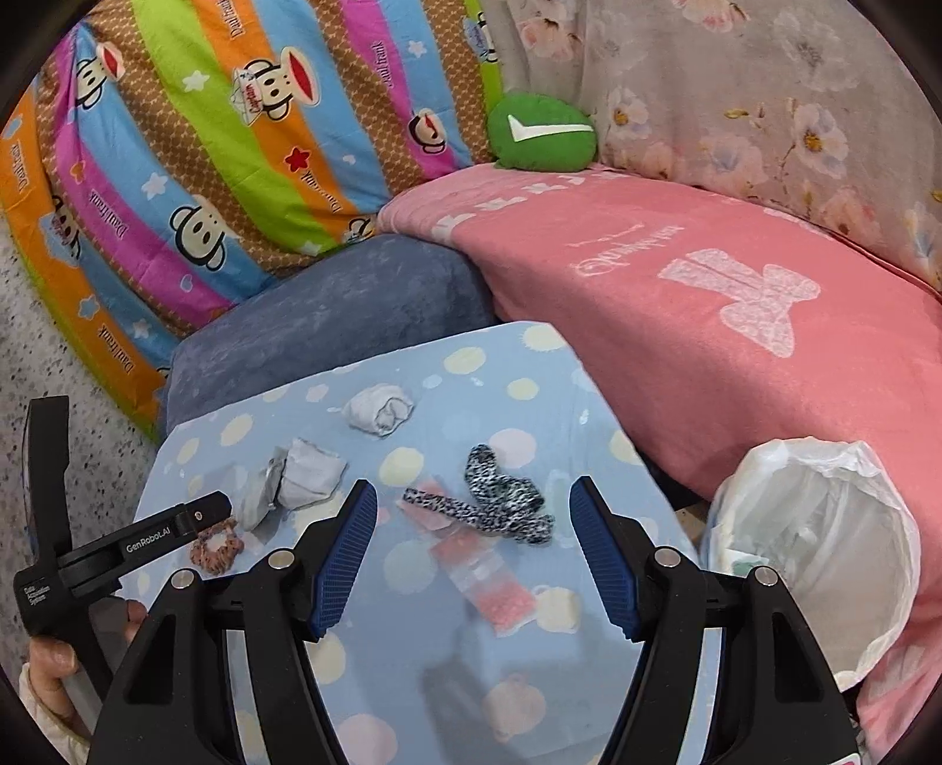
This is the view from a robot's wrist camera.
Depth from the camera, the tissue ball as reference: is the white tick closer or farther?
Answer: farther
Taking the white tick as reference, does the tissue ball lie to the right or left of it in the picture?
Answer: left
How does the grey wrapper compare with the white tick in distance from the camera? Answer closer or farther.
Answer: closer
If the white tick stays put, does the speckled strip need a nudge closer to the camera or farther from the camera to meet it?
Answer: farther
